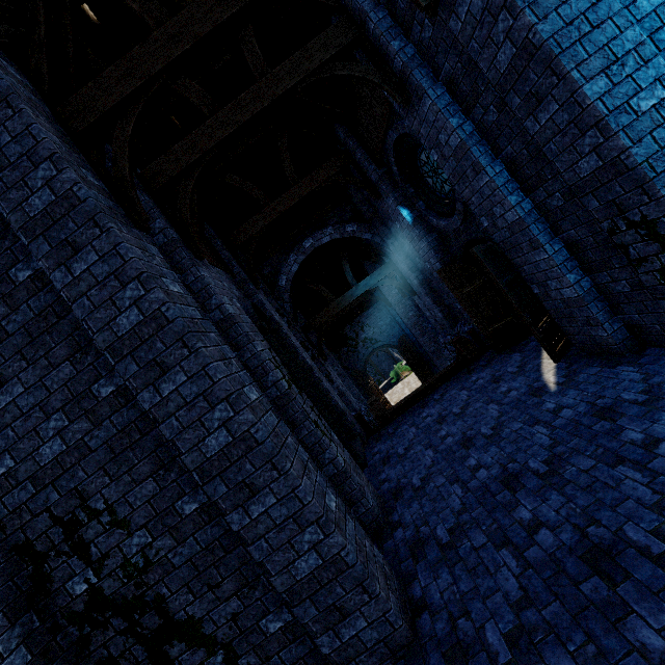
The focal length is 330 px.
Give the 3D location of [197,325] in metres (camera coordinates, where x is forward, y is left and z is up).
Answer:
(3.61, 1.46, 0.07)

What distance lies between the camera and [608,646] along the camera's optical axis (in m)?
2.32

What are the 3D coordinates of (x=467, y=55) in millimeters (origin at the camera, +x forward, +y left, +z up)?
(4391, -1777, 3657)

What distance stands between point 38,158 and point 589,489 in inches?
258

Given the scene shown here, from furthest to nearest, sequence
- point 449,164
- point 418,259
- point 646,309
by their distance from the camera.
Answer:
point 418,259 > point 449,164 > point 646,309

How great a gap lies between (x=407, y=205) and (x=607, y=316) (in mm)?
5446

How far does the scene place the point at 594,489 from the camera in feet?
11.3

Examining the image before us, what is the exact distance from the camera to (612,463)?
11.7ft

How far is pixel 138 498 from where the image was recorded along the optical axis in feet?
11.8

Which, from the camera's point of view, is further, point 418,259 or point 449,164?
point 418,259

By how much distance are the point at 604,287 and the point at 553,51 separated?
10.7 feet

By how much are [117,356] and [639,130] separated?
5502mm

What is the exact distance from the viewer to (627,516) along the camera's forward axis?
9.86 feet

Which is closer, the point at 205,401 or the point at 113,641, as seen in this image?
the point at 205,401

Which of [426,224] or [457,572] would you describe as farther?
[426,224]

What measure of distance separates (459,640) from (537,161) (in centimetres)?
556

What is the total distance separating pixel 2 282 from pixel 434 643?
5.76m

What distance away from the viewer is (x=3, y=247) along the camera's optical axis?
362cm

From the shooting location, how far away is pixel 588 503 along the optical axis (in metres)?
3.36

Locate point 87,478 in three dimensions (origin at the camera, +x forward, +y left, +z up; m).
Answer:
(3.61, 2.65, -1.58)

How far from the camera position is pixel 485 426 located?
5906 millimetres

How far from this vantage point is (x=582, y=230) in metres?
4.59

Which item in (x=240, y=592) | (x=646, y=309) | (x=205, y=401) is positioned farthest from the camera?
(x=646, y=309)
